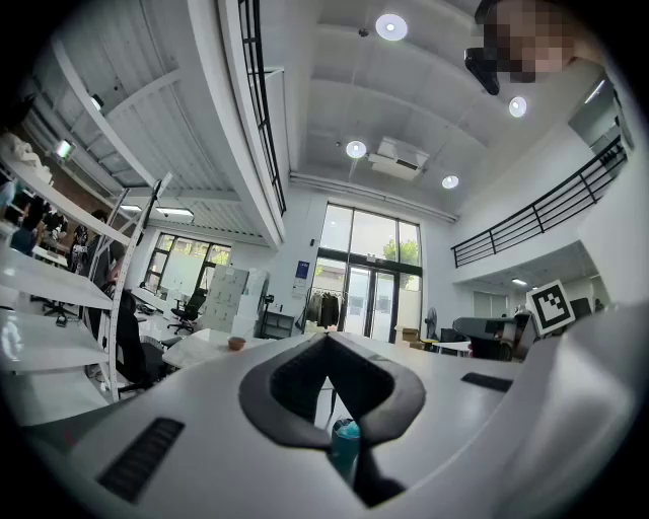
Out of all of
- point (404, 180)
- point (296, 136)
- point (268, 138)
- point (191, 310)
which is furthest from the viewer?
point (404, 180)

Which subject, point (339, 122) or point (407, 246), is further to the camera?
point (407, 246)

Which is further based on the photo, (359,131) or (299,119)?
(359,131)

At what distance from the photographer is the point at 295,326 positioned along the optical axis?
11.799 ft

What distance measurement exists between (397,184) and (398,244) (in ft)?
7.436

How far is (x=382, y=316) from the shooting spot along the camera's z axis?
13.806ft

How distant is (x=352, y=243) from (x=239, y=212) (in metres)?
3.291

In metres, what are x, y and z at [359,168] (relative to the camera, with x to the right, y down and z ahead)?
(1.211, -3.176, 4.811)

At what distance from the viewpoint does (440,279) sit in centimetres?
453.4

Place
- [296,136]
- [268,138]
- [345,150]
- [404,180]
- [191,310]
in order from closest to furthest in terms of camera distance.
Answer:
[268,138] < [191,310] < [296,136] < [345,150] < [404,180]

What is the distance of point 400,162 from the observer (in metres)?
3.313

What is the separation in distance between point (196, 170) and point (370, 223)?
4.939 meters

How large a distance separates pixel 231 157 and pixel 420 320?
5.906 meters

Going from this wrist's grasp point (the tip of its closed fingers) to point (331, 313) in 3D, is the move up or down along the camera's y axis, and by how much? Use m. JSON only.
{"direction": "down", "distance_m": 1.241}

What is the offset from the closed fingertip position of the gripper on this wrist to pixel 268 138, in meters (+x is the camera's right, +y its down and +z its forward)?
(-1.035, -2.274, 2.164)

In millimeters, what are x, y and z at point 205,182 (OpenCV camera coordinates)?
(-2102, -1360, 2137)

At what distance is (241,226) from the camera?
369.7cm

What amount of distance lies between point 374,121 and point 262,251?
4.769 m

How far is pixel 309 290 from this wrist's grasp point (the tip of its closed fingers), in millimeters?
3940

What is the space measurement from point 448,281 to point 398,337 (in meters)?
2.806

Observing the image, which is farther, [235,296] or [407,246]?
[407,246]

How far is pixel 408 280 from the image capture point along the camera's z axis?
15.275 feet

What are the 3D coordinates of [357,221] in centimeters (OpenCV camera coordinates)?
(111.8, -131.1, 507.7)

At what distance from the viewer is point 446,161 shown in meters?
3.627

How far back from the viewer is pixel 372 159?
387.7cm

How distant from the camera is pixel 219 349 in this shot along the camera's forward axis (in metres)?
0.666

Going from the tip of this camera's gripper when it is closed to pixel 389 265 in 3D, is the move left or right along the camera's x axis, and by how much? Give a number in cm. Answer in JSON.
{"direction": "right", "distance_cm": 206.9}
